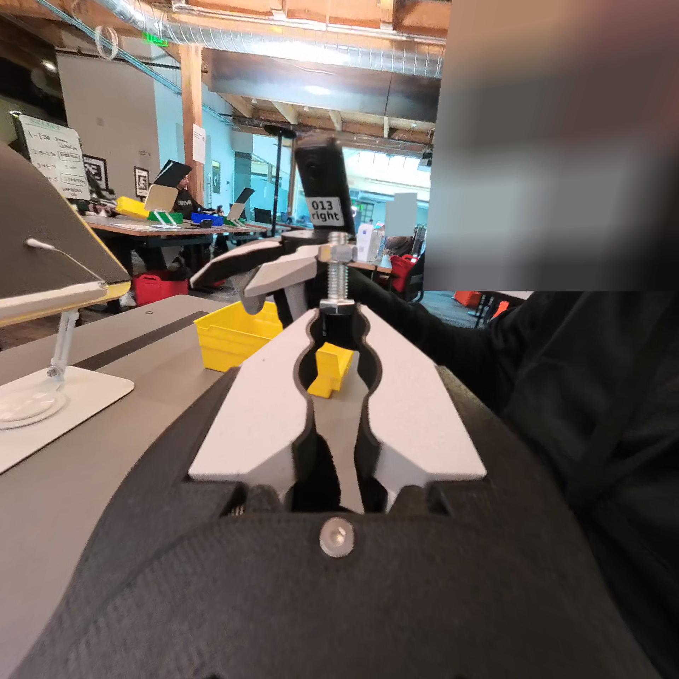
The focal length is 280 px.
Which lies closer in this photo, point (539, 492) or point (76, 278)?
point (539, 492)

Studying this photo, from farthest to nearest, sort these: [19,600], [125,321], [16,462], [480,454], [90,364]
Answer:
[125,321]
[90,364]
[16,462]
[19,600]
[480,454]

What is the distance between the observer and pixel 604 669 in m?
0.037

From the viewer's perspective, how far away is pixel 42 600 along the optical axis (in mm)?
232

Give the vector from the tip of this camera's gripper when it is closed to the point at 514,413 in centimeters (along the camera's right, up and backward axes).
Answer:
(18.8, -9.5, -15.5)

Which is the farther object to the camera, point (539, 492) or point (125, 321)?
point (125, 321)

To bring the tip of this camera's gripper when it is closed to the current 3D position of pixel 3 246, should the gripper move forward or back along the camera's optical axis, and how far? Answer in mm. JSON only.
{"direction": "forward", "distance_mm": 203}

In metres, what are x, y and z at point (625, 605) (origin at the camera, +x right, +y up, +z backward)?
(0.176, -0.163, -0.175)

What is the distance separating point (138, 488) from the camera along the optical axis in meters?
0.060

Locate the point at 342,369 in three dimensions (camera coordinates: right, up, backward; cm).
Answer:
(0.6, -5.9, -56.6)

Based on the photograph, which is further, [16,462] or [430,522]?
[16,462]

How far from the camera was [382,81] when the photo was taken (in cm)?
358.6

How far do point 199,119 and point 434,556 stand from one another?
532.4cm

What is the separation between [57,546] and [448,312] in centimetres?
447.0

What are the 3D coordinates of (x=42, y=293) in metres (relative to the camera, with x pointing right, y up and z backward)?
(-0.364, 0.057, -0.350)

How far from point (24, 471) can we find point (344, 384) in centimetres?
46.9

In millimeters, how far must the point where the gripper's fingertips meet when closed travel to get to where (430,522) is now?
113

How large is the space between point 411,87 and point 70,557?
15.862 feet

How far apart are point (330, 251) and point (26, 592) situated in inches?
14.58

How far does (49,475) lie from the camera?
1.074 ft

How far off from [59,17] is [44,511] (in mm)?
6547

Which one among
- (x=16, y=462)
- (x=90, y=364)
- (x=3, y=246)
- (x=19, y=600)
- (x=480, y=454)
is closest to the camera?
(x=480, y=454)

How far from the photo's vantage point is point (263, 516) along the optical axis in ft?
0.171

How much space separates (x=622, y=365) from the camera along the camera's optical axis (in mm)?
225

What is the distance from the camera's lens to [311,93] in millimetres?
3789

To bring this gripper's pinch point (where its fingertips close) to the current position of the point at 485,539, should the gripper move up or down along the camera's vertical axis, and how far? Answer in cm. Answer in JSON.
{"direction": "down", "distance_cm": 5.0}

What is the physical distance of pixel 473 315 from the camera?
14.233 feet
